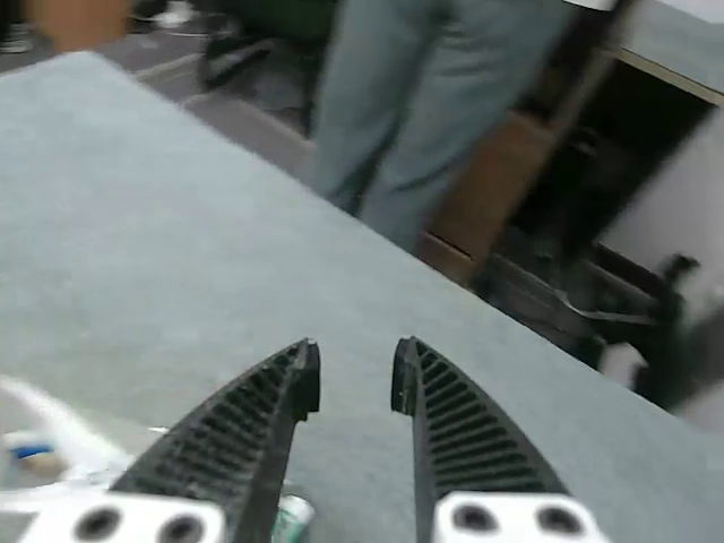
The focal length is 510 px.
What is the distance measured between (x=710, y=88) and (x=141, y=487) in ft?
4.201

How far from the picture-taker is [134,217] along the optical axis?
508mm

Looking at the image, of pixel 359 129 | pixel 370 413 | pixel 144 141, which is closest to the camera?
pixel 370 413

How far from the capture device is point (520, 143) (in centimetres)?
113.9

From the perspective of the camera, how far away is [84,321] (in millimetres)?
429

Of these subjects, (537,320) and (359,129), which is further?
(537,320)

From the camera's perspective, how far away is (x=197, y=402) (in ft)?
1.333

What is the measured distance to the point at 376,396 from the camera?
44.4 cm

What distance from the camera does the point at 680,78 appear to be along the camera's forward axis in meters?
1.048

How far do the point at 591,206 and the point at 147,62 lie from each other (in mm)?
1498

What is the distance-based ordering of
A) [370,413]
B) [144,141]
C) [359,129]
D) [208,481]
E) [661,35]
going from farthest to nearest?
[661,35] > [359,129] > [144,141] > [370,413] > [208,481]

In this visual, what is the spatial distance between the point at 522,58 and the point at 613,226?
93.4 cm

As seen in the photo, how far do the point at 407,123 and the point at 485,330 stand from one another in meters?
0.457

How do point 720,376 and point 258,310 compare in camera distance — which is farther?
point 720,376

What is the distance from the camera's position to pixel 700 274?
1346 millimetres

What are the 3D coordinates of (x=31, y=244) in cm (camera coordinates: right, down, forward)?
(-29.2, -2.0, 46.4)

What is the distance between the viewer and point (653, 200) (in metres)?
1.395

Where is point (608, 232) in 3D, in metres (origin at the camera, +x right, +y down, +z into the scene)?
(0.738, -0.101, 1.504)

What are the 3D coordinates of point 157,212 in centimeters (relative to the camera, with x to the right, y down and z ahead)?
(-19.9, -5.5, 51.9)

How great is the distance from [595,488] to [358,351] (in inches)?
9.04

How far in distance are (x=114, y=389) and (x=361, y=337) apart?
0.209m

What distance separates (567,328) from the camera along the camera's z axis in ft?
4.588
